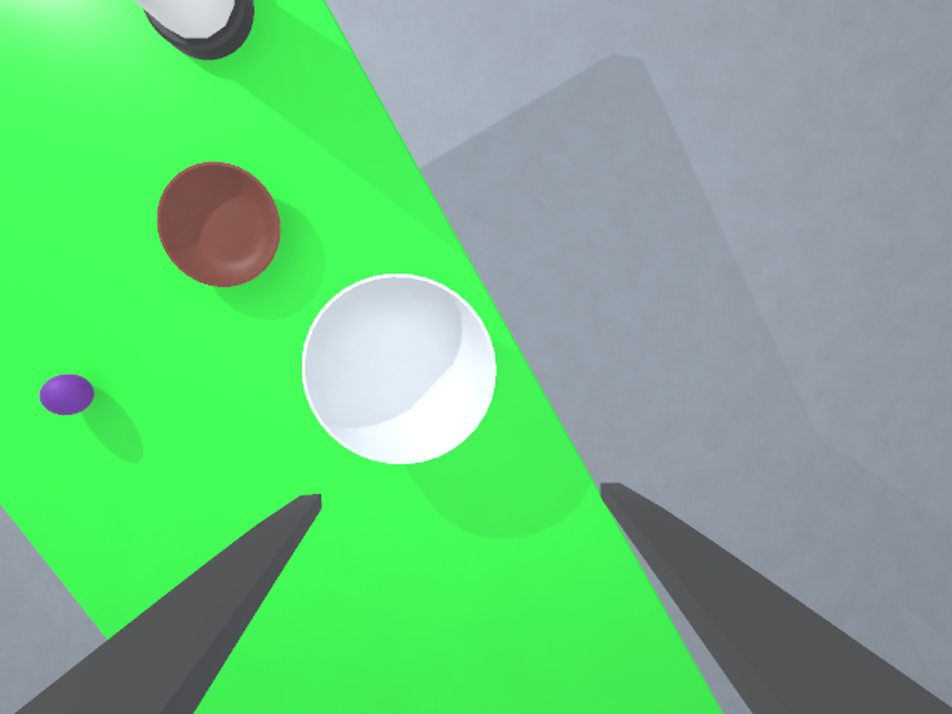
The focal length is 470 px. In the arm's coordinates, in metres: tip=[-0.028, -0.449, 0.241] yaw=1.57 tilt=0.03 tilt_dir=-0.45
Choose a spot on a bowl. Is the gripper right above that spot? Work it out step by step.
Bowl: pixel (399, 368)
Going straight down, the gripper lands at: (462, 345)
Gap right in the picture: about -0.064 m
Gap up in the picture: about -0.022 m
Picture right, in the arm's axes = (cos(yaw), sin(yaw)) = (cos(1.57), sin(1.57)) = (0.001, 1.000)
Picture up, in the arm's axes = (-sin(yaw), cos(yaw)) = (-1.000, 0.001)
Move = gap right * picture right + gap up * picture up = -0.064 * (0.001, 1.000) + (-0.022) * (-1.000, 0.001) = (0.022, -0.064) m
New position = tip + move = (-0.028, -0.449) + (0.022, -0.064) = (-0.006, -0.513) m
Length of the move = sqrt(0.022^2 + (-0.064)^2) = 0.068 m
Lined up (within 0.02 m)? 0.068 >= 0.02, so no
